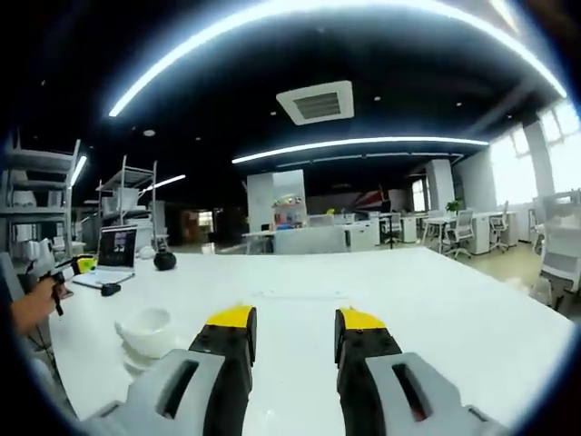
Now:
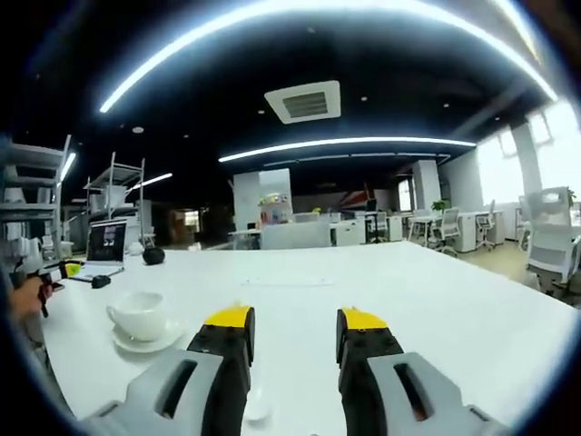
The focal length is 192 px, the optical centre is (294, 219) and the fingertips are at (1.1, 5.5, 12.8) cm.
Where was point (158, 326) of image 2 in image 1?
[167, 344]
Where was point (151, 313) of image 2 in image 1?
[160, 333]
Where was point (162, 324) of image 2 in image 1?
[172, 341]
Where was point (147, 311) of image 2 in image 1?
[156, 331]
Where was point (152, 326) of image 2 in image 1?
[160, 345]
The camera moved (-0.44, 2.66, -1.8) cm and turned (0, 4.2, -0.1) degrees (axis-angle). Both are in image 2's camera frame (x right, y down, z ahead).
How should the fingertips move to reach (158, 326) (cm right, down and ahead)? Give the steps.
Same point in image 1: (167, 344)
Lens distortion: too large to triangulate
Estimated depth ≈ 20.4 cm
Right of the camera ≈ -21.0 cm
Down from the camera ≈ 16.5 cm
Offset = (right, down, depth) − fingertips = (-21.0, 16.5, 20.4) − (1.1, 5.5, 12.8) = (-22.1, 11.0, 7.6) cm
Would the fingertips close on that exact spot? no
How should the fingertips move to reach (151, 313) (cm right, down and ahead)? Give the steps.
Same point in image 1: (160, 333)
Lens distortion: too large to triangulate
Estimated depth ≈ 19.4 cm
Right of the camera ≈ -20.8 cm
Down from the camera ≈ 13.7 cm
Offset = (right, down, depth) − fingertips = (-20.8, 13.7, 19.4) − (1.1, 5.5, 12.8) = (-21.9, 8.2, 6.6) cm
Would the fingertips close on that exact spot? no
